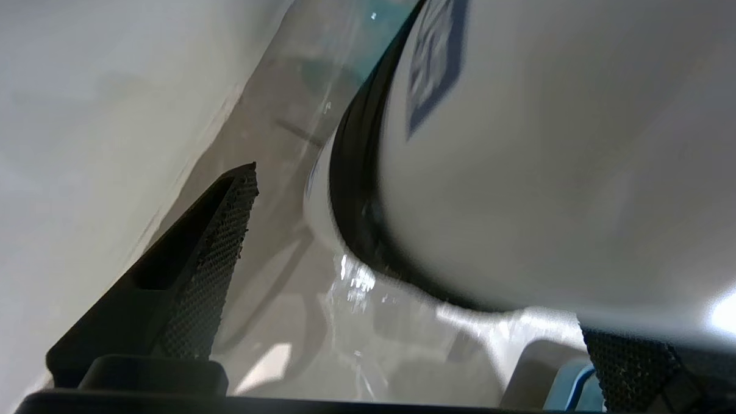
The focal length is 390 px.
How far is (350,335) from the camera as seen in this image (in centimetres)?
25.3

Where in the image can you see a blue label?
[435,61]

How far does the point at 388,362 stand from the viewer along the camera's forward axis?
0.257 metres

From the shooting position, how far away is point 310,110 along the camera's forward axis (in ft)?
0.830

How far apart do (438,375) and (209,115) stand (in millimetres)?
226

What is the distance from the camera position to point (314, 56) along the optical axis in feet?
0.839

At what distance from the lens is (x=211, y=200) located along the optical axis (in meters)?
0.098

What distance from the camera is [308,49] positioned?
0.255 meters

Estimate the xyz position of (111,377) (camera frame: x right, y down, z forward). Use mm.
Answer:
(-37, 25, 56)

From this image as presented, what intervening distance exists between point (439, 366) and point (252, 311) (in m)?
0.129

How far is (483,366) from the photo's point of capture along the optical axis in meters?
0.271

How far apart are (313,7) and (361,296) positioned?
0.192m

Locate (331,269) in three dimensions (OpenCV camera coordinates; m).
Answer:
(-0.024, 0.040, 0.252)

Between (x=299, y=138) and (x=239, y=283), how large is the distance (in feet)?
0.320

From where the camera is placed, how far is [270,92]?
0.250 m
